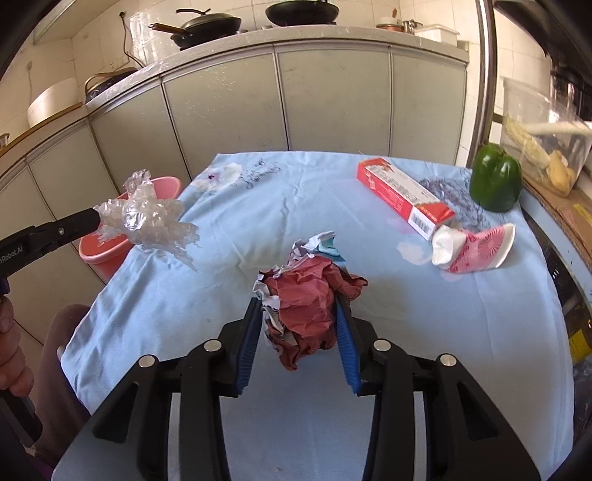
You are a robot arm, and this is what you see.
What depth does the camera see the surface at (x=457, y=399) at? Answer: Approx. 0.044 metres
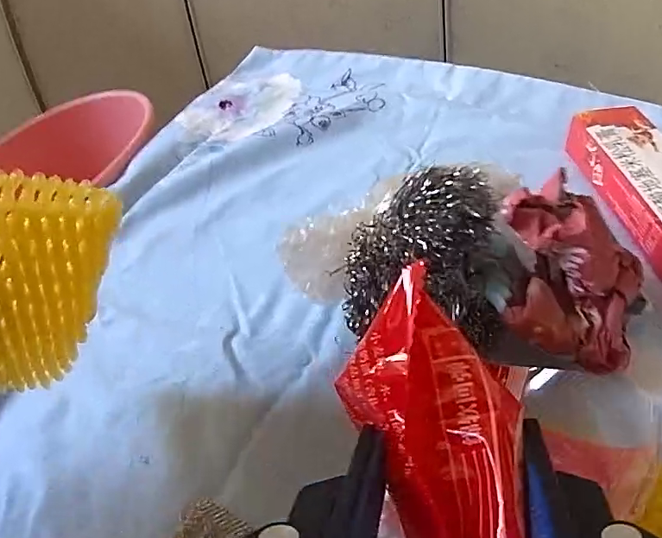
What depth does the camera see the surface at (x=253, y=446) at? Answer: Approx. 0.181 metres
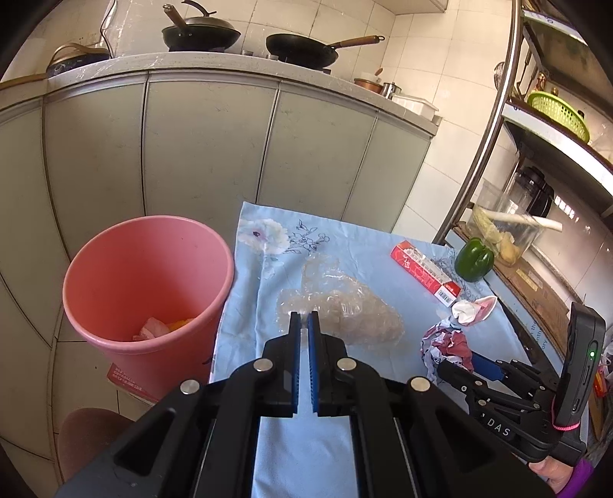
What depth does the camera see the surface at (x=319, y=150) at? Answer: Approx. 0.774 metres
